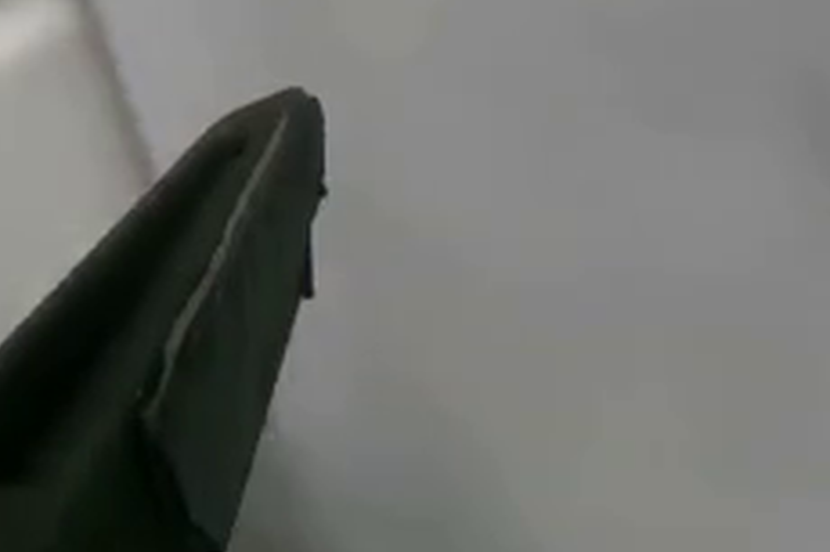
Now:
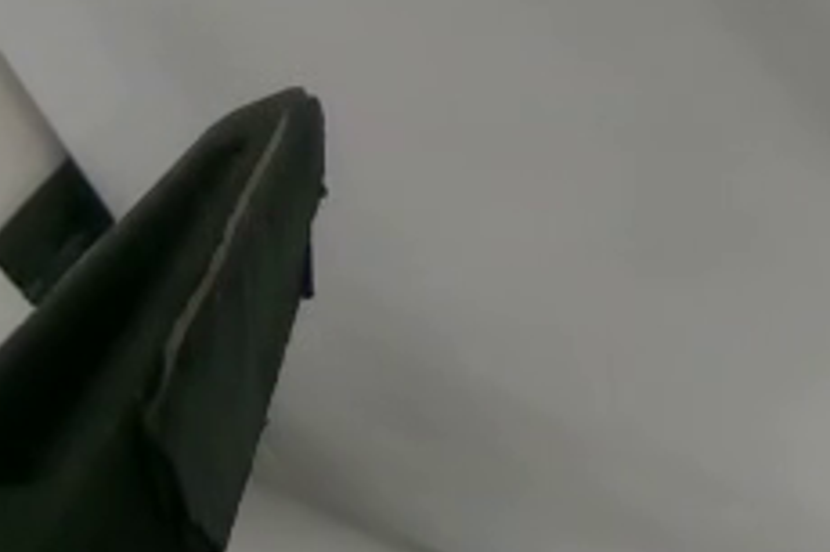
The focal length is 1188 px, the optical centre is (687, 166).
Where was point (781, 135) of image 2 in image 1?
out of view
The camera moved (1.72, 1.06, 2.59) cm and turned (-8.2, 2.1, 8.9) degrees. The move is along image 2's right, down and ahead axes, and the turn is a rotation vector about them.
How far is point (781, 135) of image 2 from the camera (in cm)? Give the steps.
Same point in image 1: out of view, so can't triangulate
Depth by eye ≈ 25.9 cm
